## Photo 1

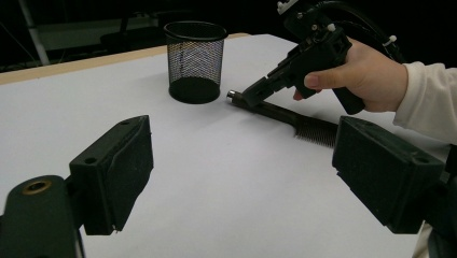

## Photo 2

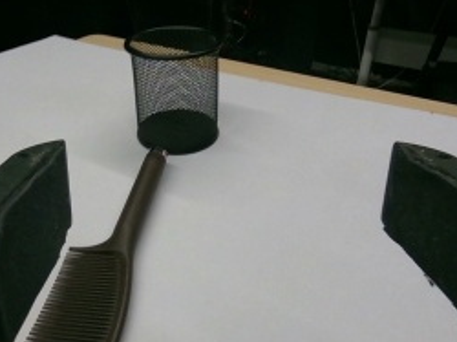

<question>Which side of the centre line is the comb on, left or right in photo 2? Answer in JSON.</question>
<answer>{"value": "left"}</answer>
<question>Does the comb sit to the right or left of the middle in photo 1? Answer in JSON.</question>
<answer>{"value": "right"}</answer>
